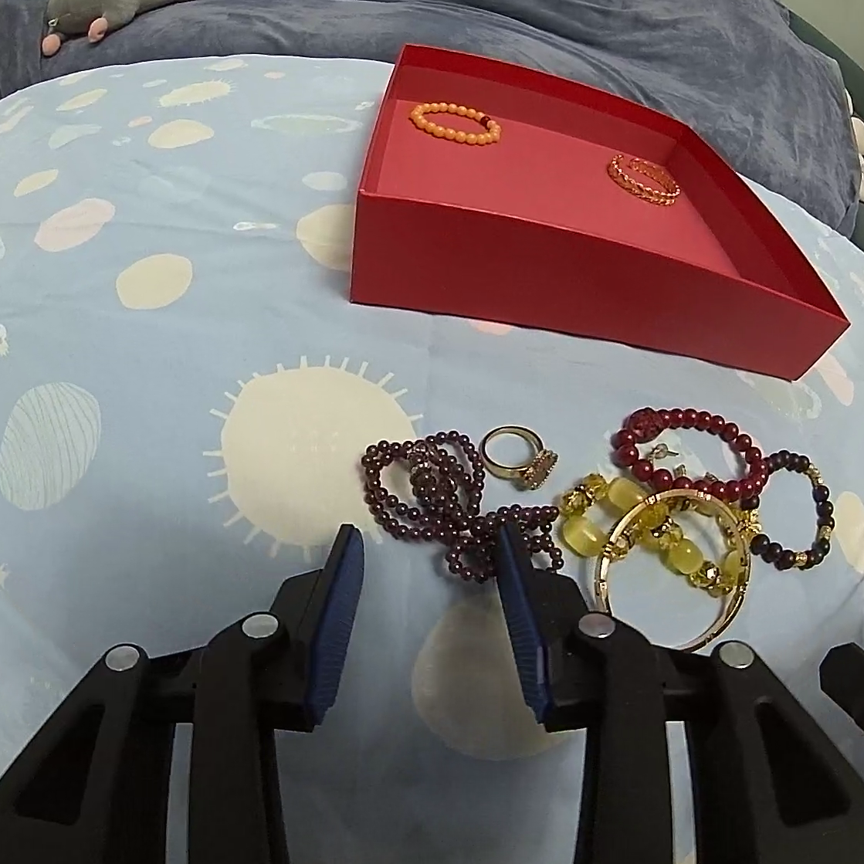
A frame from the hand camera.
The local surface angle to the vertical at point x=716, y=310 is 1 deg.
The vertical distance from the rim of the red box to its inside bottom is 4.8 cm.
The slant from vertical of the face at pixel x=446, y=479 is 79 deg.
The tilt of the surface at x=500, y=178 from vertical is 89 deg.
